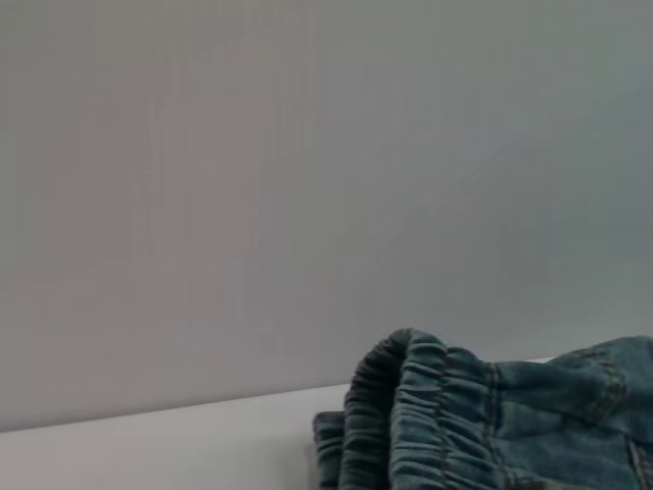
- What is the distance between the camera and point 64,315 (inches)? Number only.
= 12.0
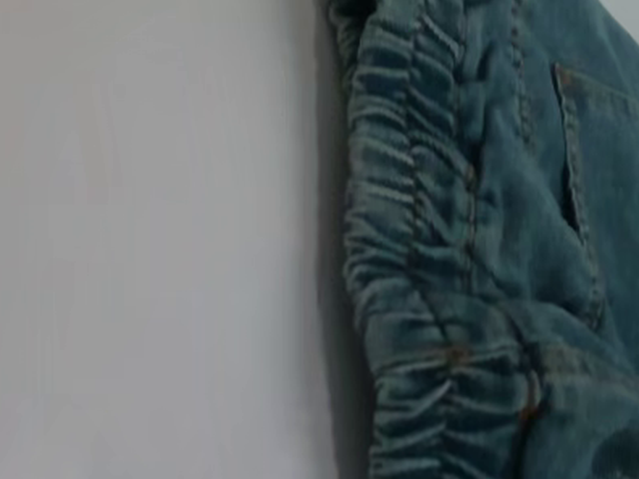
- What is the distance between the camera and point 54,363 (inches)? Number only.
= 6.9
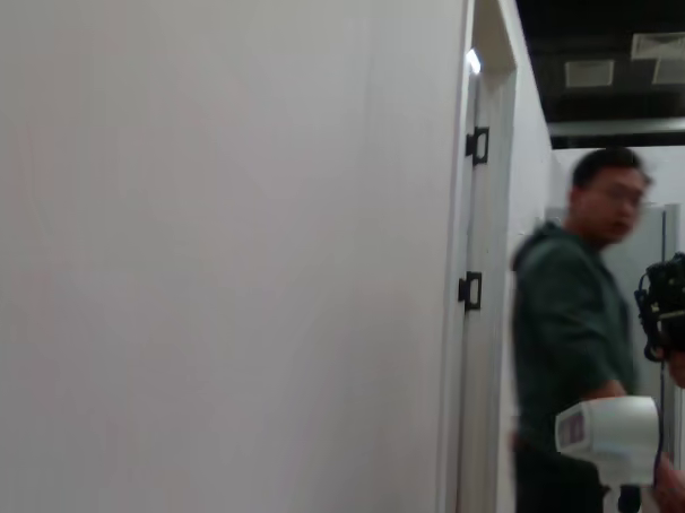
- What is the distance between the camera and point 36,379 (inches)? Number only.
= 15.6
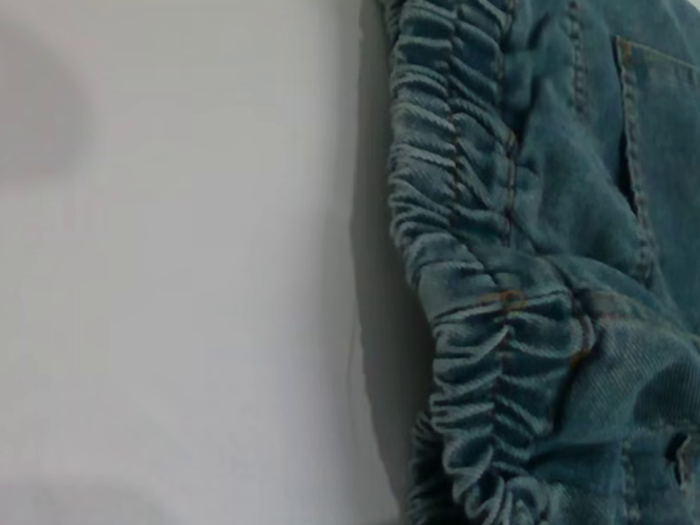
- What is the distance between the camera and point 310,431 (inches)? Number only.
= 7.4
